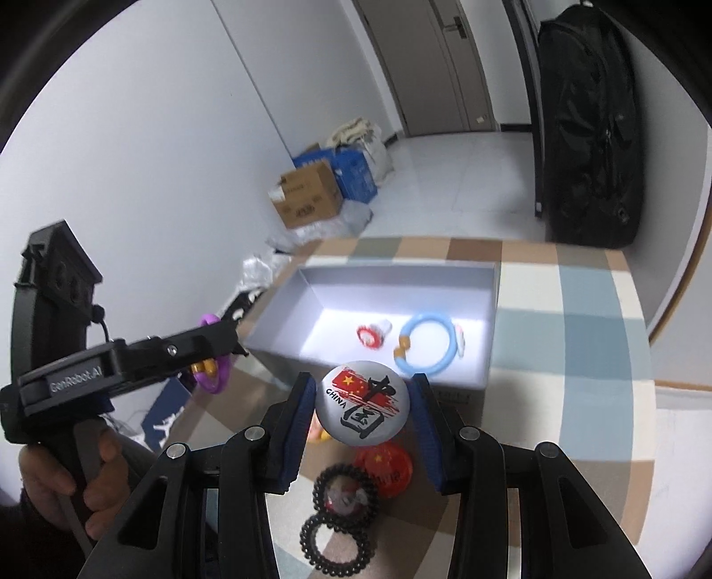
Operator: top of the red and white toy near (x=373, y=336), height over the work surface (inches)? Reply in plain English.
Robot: It reaches 0.7 in.
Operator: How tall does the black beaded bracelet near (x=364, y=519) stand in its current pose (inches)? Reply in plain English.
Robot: I'd say 0.8 in.
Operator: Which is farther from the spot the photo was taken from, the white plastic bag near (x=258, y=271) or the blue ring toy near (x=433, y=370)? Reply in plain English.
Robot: The white plastic bag is farther.
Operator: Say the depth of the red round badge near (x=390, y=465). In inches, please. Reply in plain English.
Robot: That's 6.3 in.
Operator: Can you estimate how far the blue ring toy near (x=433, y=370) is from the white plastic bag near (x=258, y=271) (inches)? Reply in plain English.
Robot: 39.5 in or so.
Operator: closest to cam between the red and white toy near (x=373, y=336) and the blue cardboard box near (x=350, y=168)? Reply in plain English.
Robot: That would be the red and white toy.
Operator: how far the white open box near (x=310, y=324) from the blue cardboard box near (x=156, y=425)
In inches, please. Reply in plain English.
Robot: Approximately 32.7 in.
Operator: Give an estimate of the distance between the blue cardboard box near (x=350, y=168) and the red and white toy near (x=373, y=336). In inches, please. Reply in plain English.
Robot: About 47.3 in, straight-line.
